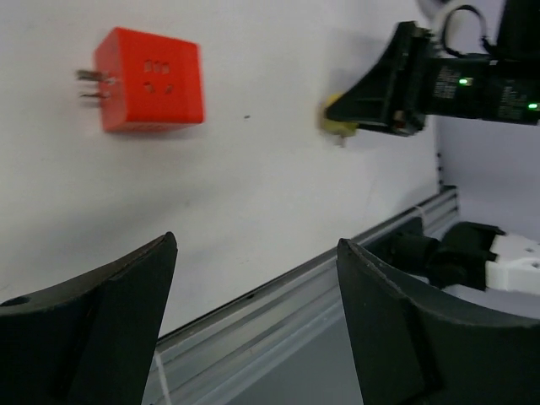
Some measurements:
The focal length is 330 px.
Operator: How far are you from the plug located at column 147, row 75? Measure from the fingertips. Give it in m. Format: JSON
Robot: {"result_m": 0.144}
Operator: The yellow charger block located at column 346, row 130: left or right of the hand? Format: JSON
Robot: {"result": "right"}
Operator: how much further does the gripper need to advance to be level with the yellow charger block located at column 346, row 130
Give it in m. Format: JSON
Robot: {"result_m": 0.260}
